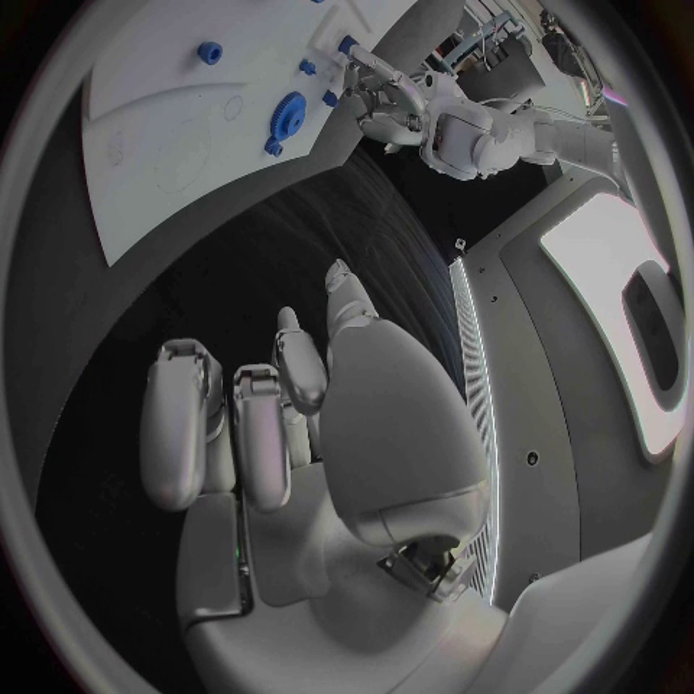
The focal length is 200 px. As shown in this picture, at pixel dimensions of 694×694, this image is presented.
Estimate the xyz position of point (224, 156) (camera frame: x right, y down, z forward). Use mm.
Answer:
(-133, -174, 157)

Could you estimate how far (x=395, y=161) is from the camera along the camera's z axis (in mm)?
2094

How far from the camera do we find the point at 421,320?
122.8 centimetres

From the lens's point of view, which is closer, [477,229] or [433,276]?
[433,276]

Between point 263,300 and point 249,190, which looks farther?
point 263,300

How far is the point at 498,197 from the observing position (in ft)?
6.564

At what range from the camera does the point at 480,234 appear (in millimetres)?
2391

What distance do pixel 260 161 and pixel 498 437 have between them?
170.0 cm

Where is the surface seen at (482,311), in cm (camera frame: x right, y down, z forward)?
(156.2, -31.9, 181.6)

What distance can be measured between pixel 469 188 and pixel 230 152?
3.197 m

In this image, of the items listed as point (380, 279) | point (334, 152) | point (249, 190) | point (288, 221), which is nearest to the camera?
point (249, 190)

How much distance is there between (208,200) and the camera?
7.66 inches

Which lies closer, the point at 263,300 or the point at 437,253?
the point at 263,300

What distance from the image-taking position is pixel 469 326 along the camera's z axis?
1.892 meters

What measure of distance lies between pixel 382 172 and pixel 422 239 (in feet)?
2.829

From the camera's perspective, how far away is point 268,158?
231 millimetres

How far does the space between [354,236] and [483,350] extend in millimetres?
1520

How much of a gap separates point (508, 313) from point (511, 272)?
519 mm

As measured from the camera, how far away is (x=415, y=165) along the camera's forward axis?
81.91 inches

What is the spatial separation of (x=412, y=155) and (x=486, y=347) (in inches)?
84.43

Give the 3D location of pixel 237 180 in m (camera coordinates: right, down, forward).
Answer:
(-0.152, -0.197, 0.221)

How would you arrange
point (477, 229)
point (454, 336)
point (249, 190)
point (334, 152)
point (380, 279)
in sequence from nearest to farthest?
point (249, 190) → point (334, 152) → point (380, 279) → point (454, 336) → point (477, 229)

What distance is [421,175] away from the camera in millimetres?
2143
